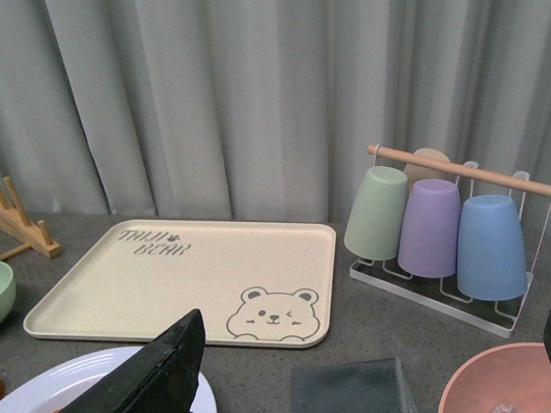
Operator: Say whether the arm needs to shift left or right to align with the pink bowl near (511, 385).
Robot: right
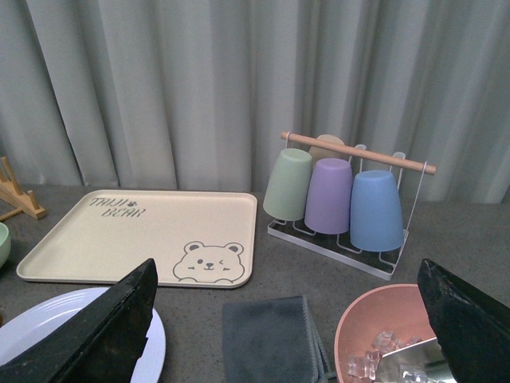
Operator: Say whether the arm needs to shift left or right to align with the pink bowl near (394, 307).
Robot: right
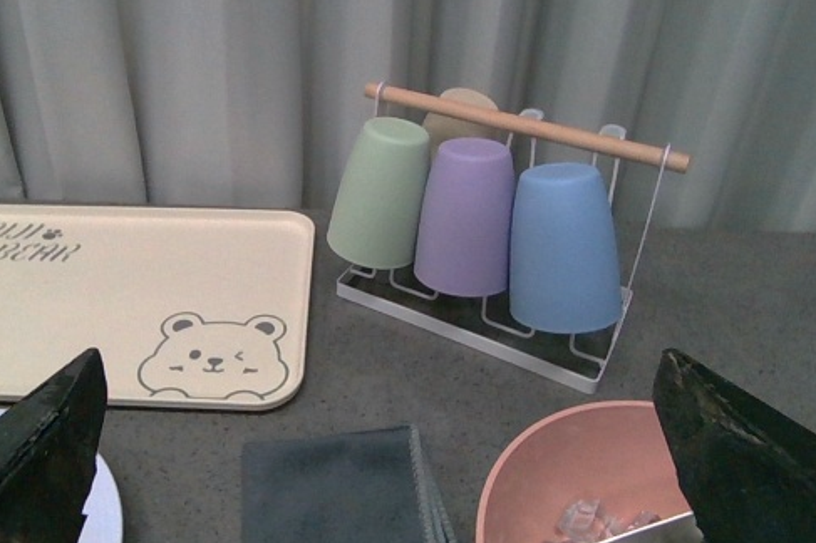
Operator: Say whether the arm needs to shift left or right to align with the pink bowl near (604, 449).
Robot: right
